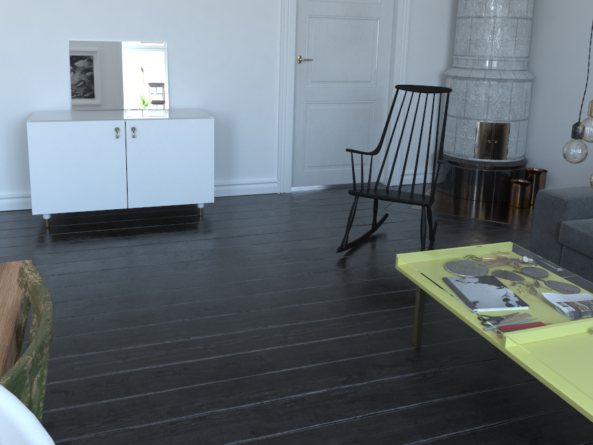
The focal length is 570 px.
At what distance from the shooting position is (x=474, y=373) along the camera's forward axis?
2396 mm

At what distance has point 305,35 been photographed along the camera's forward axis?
4.58 m

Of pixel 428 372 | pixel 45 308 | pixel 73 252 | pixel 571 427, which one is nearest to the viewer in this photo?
pixel 45 308

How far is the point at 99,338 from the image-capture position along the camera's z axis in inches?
101

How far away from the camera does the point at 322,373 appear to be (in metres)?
2.35

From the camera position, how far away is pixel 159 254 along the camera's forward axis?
3489 mm

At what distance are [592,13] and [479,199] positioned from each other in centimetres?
167

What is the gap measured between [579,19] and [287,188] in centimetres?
267

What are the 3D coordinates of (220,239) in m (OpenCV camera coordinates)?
(-0.50, 0.11, 3.77)

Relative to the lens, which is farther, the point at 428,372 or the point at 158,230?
the point at 158,230

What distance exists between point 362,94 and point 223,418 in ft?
11.3

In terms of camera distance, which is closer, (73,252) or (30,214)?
(73,252)

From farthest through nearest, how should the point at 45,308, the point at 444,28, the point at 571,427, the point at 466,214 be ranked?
1. the point at 444,28
2. the point at 466,214
3. the point at 571,427
4. the point at 45,308

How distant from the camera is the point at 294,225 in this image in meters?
4.06

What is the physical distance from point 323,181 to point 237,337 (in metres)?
2.64

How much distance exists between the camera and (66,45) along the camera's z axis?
3976 mm

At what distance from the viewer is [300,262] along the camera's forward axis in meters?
3.43

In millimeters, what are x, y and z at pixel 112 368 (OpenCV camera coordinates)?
(-728, 571, 2352)

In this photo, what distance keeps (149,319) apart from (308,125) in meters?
2.60

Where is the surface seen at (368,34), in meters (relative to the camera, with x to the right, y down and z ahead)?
(0.62, -1.61, 4.76)

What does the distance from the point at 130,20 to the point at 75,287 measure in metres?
2.10

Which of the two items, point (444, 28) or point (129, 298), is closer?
point (129, 298)

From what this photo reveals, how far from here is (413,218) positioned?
4298 mm
